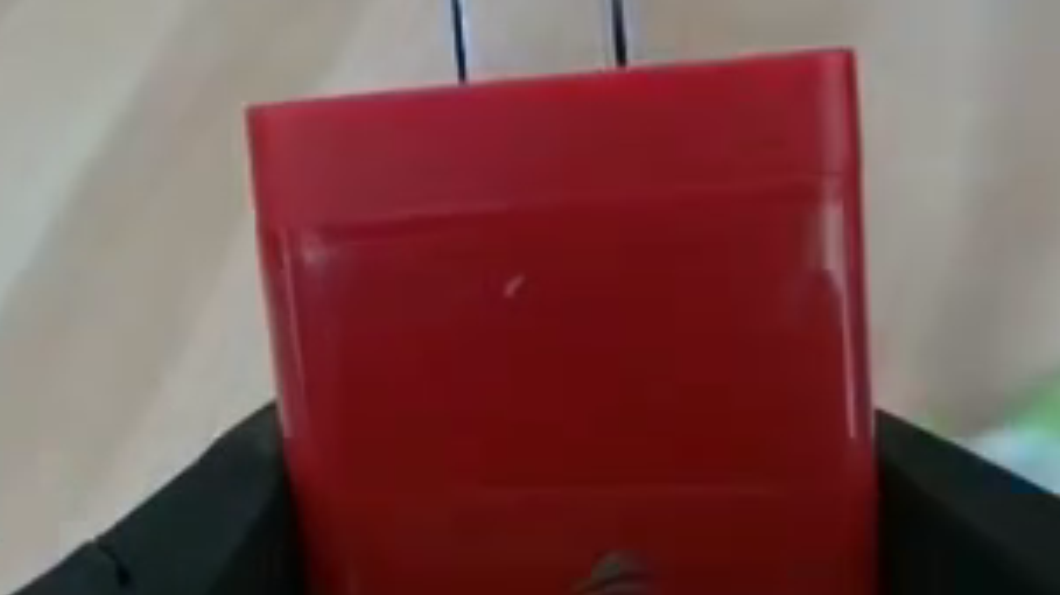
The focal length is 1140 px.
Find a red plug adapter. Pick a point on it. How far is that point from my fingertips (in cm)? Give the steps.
Where the fingertips would meet: at (565, 438), depth ≈ 11.0 cm
Red plug adapter: at (564, 421), depth ≈ 8.4 cm
Ahead = object depth - fingertip depth = 8.4 - 11.0 = -2.6 cm
Right of the fingertips ≈ -0.2 cm
Down from the fingertips ≈ -0.6 cm
Straight-line distance = √(ahead² + right² + down²) = √((-2.6)² + (-0.2)² + (-0.6)²) = 2.7 cm
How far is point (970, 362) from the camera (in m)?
0.298
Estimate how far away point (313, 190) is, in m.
0.084
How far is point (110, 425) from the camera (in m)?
0.278
